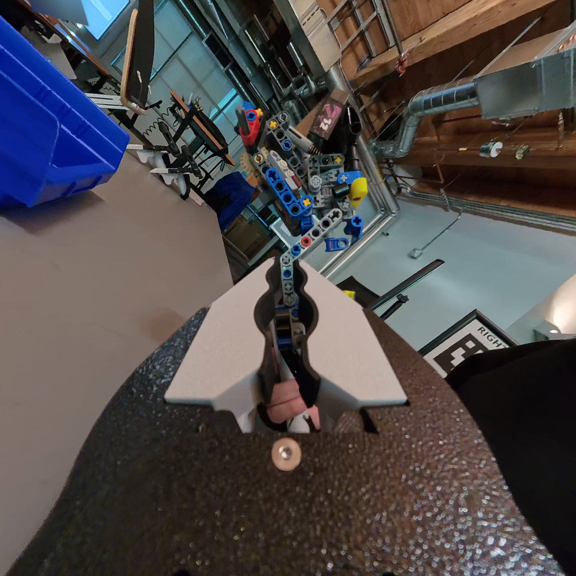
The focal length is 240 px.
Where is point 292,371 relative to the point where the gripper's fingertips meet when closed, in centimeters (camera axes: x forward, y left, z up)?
(2.4, -0.3, -7.5)

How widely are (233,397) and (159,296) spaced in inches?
11.11

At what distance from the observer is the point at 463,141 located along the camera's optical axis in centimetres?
279.2

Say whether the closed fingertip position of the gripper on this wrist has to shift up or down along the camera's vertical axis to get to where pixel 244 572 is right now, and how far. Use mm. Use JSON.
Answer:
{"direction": "down", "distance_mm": 58}

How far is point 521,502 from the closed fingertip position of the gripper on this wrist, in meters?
0.251

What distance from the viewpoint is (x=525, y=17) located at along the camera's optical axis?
71.25 inches

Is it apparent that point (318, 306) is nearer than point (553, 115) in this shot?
Yes

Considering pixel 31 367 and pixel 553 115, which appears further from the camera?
pixel 553 115

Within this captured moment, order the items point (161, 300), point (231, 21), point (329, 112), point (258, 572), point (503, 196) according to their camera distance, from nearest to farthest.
point (258, 572)
point (329, 112)
point (161, 300)
point (503, 196)
point (231, 21)

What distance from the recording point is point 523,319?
218.5 cm

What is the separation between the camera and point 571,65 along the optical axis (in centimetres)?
127.9

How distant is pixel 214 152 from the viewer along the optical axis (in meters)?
2.425

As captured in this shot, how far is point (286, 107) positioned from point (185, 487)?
555.8 cm

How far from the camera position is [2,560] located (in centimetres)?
9.2

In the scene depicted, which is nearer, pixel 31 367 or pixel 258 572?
pixel 258 572

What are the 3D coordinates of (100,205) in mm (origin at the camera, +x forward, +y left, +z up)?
(359, 279, 122)

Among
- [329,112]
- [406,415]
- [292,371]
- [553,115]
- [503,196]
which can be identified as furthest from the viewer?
[503,196]

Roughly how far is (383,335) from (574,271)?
319.3cm

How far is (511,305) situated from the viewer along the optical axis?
2.247 meters

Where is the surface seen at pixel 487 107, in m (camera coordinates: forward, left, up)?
(1.741, -1.440, 1.300)

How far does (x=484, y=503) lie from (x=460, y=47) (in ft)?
11.943

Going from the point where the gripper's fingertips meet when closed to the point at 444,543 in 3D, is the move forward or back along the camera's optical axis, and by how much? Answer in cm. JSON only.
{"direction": "back", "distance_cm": 11.3}

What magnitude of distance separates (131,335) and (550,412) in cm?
38.4

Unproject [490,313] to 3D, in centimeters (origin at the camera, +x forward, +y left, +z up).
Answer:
(231.5, -193.5, -24.0)

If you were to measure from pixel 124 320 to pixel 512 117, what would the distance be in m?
2.540

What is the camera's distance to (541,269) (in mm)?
2263

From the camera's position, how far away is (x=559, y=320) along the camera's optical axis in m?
2.327
